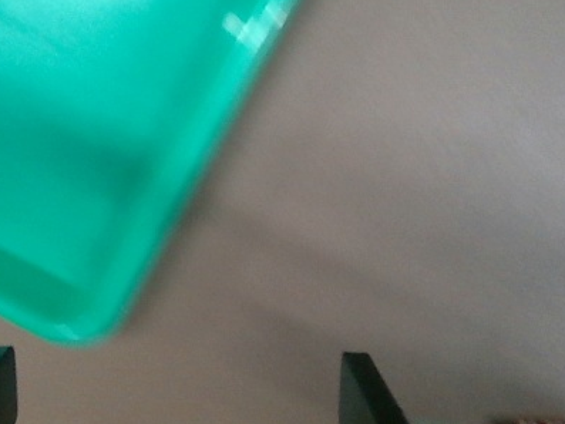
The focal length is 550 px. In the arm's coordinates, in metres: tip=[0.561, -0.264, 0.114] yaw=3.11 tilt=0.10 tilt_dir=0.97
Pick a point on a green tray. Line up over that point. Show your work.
Green tray: at (17, 27)
Where the gripper would land: (206, 256)
Error right in the picture ~ -0.087 m
Error up in the picture ~ 0.114 m
Picture right, in the arm's axes = (cos(yaw), sin(yaw)) = (cos(3.11), sin(3.11)) = (-1.000, 0.032)
Picture up, in the arm's axes = (-sin(yaw), cos(yaw)) = (-0.032, -1.000)
Move = error right * picture right + error up * picture up = -0.087 * (-1.000, 0.032) + 0.114 * (-0.032, -1.000) = (0.083, -0.117) m
New position = tip + move = (0.561, -0.264) + (0.083, -0.117) = (0.644, -0.381) m
Distance to move = sqrt(0.083**2 + (-0.117)**2) = 0.143 m
Lined up before the move (within 0.02 m)? 0.143 >= 0.02, so no
